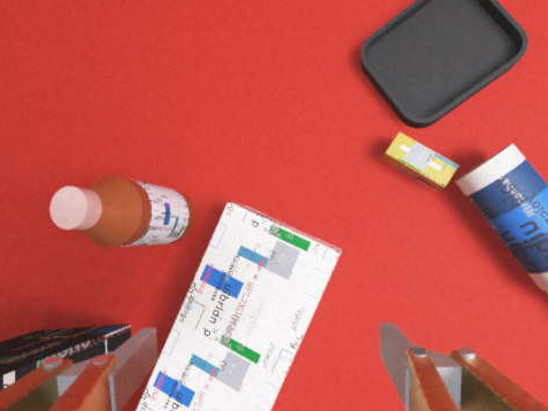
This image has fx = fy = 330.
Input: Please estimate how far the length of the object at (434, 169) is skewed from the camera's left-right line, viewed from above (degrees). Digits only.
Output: 34
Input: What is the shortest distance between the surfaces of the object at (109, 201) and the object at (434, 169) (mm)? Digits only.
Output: 198
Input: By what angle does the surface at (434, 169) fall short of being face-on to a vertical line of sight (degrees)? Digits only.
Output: 0
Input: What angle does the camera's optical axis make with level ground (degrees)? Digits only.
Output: 75
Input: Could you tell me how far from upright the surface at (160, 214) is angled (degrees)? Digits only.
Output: 0
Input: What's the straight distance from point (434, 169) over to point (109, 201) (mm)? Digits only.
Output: 261
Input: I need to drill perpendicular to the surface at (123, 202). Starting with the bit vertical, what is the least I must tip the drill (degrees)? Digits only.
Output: 58
